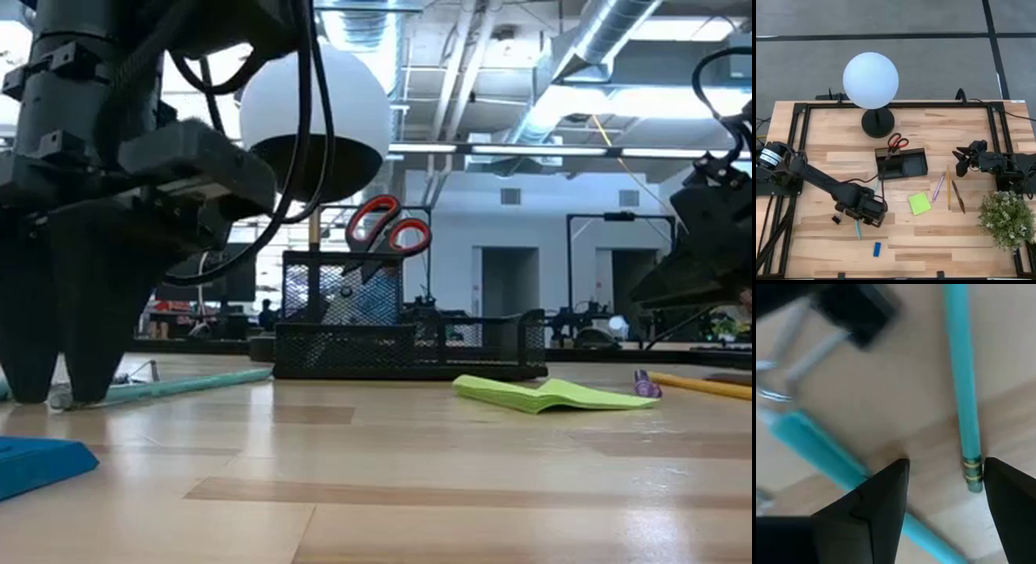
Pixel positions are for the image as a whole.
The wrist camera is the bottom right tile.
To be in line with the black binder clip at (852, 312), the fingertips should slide 0.033 m to the left.
